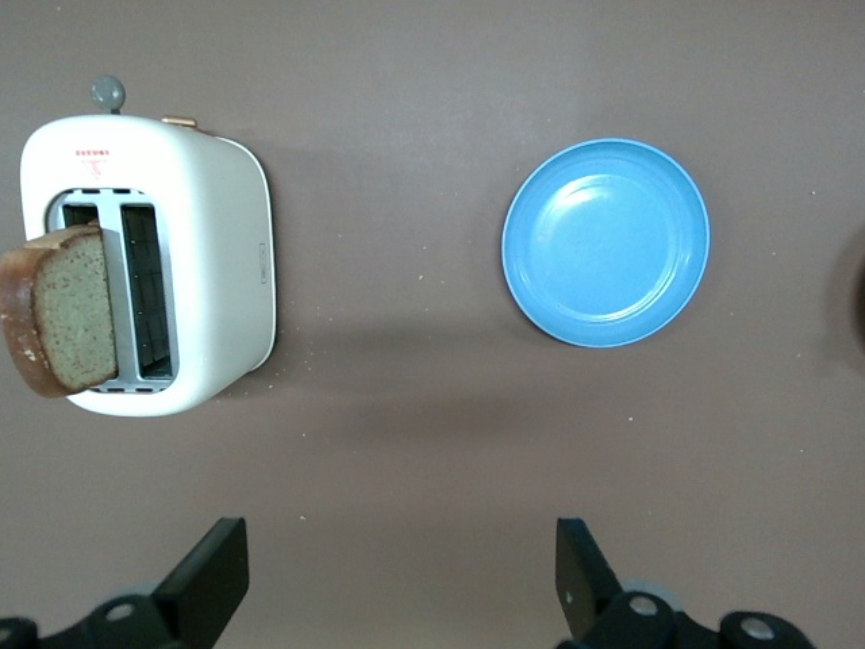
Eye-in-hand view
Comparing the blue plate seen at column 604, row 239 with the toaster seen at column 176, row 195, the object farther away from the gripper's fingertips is the blue plate.
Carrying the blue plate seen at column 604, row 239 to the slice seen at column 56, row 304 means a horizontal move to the left in the frame.
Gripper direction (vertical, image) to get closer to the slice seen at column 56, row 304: up.
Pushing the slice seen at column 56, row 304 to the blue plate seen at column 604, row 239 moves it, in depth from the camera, farther
